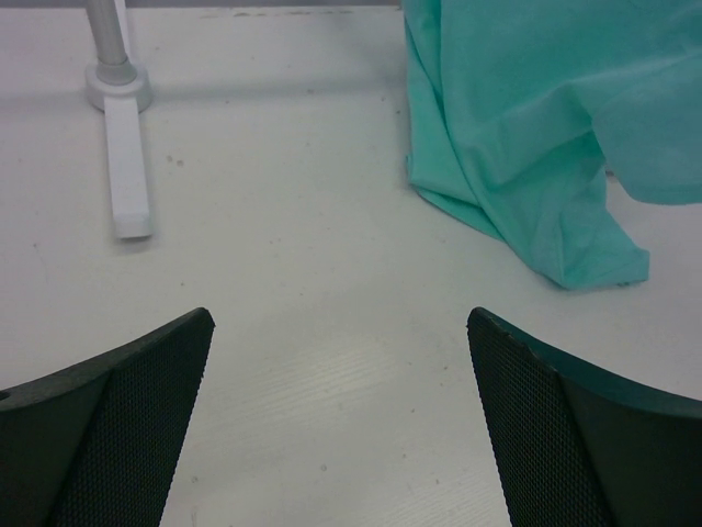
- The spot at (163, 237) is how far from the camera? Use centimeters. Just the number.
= 38.2
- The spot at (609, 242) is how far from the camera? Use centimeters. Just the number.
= 47.5
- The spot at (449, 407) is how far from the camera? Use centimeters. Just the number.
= 36.7
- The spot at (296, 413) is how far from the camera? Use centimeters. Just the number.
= 33.8
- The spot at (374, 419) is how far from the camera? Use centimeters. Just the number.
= 34.9
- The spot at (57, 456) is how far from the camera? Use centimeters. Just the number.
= 7.4
